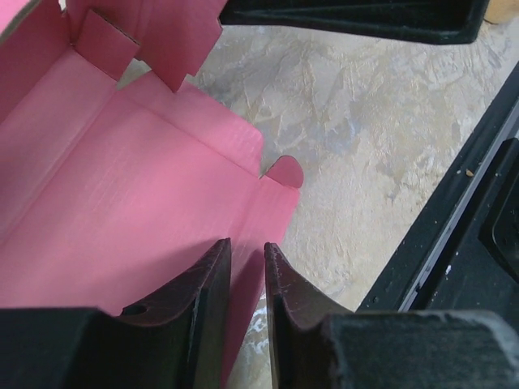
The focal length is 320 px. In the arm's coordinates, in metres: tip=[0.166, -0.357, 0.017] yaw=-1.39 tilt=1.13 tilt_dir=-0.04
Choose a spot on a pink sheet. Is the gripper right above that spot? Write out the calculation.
Pink sheet: pixel (123, 181)
Where the gripper would land: (240, 250)
Error right in the picture ≈ -0.056 m
Error up in the picture ≈ 0.028 m
Picture right, in the arm's axes = (cos(yaw), sin(yaw)) = (cos(-1.39), sin(-1.39)) = (0.180, -0.984)
Picture up, in the arm's axes = (-sin(yaw), cos(yaw)) = (0.984, 0.180)
Move = error right × picture right + error up × picture up = -0.056 × (0.180, -0.984) + 0.028 × (0.984, 0.180) = (0.017, 0.060) m
Goal = tip + move = (0.166, -0.357) + (0.017, 0.060) = (0.183, -0.297) m
Length of the move = √(0.017² + 0.060²) = 0.062 m
Lined up (within 0.02 m)? 0.062 ≥ 0.02, so no
